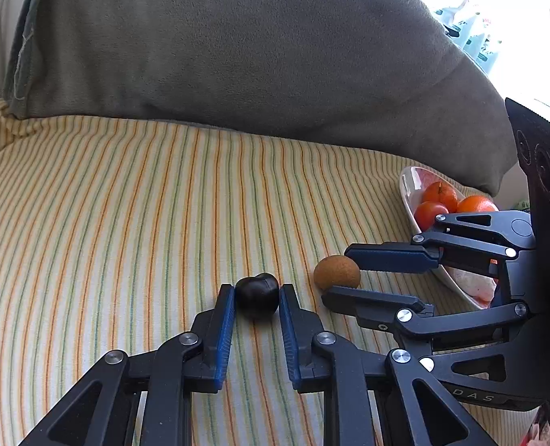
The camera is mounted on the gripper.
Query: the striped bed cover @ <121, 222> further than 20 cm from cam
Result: No.
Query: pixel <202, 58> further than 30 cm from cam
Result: No.
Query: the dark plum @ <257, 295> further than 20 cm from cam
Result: No.
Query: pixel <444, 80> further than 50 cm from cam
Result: No.
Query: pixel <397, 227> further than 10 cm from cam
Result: Yes.
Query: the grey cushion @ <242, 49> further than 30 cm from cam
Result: No.
